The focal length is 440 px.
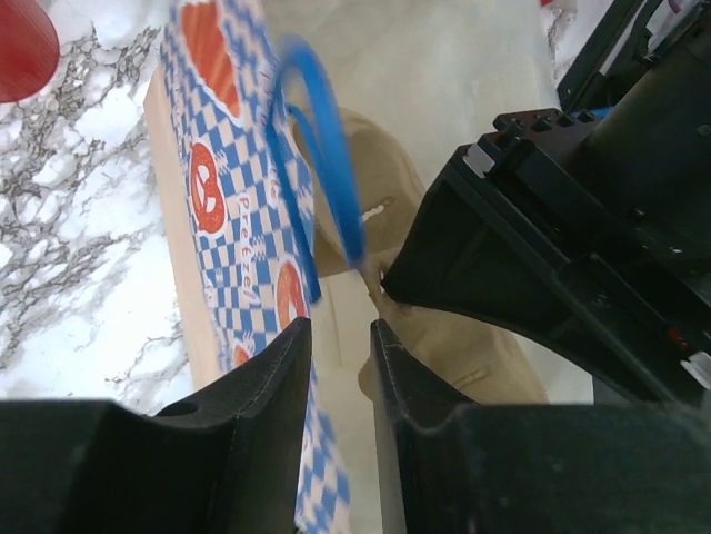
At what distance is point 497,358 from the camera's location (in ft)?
0.757

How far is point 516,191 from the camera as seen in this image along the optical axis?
0.132m

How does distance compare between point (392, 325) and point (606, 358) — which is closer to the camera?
point (606, 358)

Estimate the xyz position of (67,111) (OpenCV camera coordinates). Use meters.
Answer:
(-0.269, -0.148, 0.398)

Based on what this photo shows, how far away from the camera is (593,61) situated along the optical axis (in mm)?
553

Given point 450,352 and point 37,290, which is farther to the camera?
point 37,290

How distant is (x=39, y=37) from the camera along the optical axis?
359mm

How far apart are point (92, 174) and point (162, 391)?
0.711ft

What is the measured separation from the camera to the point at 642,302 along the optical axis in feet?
0.380

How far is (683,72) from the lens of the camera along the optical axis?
104mm

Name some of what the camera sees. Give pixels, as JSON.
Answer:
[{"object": "blue handle", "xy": [322, 145]}]

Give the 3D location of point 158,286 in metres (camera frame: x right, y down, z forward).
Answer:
(-0.194, 0.014, 0.421)

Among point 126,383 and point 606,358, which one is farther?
point 126,383

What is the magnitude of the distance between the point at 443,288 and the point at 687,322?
0.272ft

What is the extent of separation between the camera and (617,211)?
4.55 inches

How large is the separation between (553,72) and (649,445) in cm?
60.3

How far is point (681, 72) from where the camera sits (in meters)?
0.105

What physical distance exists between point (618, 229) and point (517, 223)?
0.089ft
